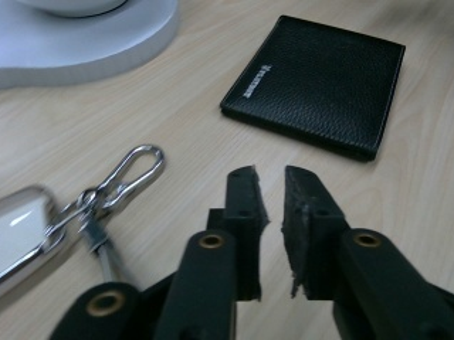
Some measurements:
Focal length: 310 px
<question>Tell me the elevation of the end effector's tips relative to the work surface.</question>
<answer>0.047 metres</answer>
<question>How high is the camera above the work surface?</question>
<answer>0.143 metres</answer>
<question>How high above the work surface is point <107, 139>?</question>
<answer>0.000 metres</answer>
